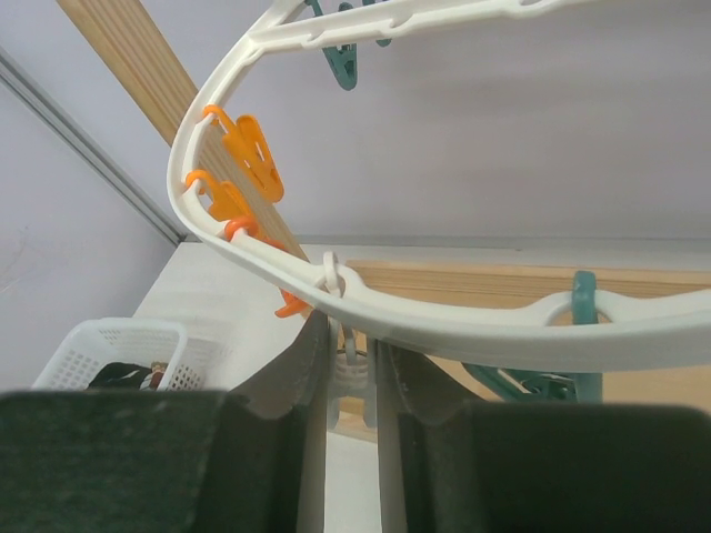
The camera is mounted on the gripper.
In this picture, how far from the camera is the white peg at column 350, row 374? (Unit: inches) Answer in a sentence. The z-distance from the camera to the white peg at column 350, row 374 is 5.1 in.
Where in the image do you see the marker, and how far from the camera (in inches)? I can't see the marker here.
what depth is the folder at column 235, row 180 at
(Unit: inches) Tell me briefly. No folder in view, so I can't say.
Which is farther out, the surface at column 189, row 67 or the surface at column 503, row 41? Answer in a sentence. Out of the surface at column 189, row 67 and the surface at column 503, row 41, the one further from the camera is the surface at column 189, row 67.
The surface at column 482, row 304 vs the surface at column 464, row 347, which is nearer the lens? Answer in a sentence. Out of the surface at column 482, row 304 and the surface at column 464, row 347, closest to the camera is the surface at column 464, row 347.
